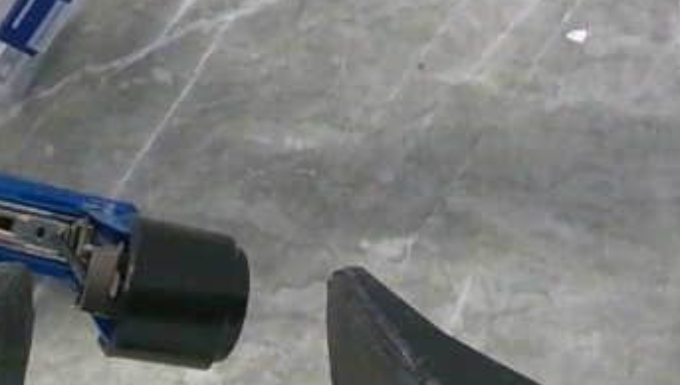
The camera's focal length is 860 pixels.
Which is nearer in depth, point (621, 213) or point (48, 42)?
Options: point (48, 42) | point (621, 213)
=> point (621, 213)
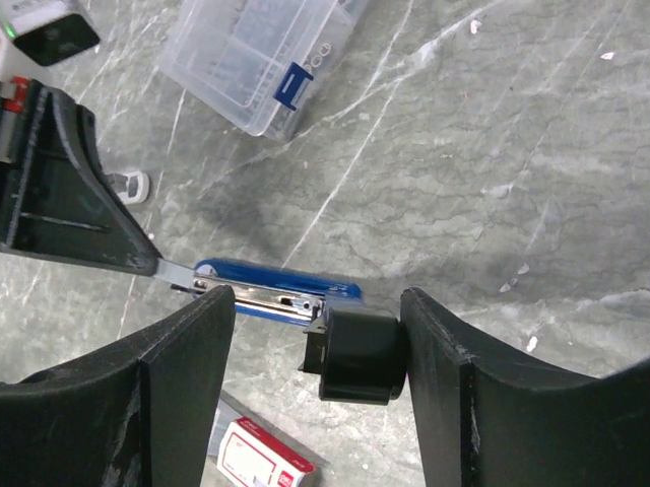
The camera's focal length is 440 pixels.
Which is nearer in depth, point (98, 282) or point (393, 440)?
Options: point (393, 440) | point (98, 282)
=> point (393, 440)
